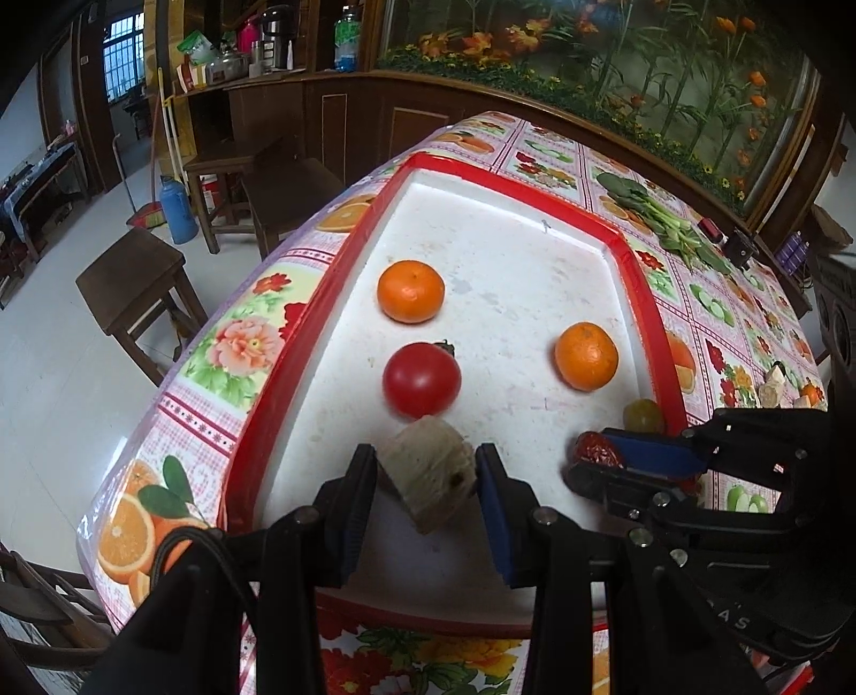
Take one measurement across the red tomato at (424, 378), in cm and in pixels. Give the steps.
Real span ≈ 3.3 cm
Edge pixels: (382, 388), (460, 371)
Span in pixels = √((460 − 382)² + (388 − 371)²) = 80 px
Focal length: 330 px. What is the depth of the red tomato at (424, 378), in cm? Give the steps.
Distance from the camera = focal length × real span ÷ span in pixels = 330 × 3.3 ÷ 80 = 13.6 cm
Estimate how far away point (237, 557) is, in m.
0.06
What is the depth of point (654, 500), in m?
0.09
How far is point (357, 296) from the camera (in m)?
0.18
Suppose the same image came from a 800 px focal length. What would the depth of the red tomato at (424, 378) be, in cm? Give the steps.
Distance from the camera = focal length × real span ÷ span in pixels = 800 × 3.3 ÷ 80 = 33.0 cm
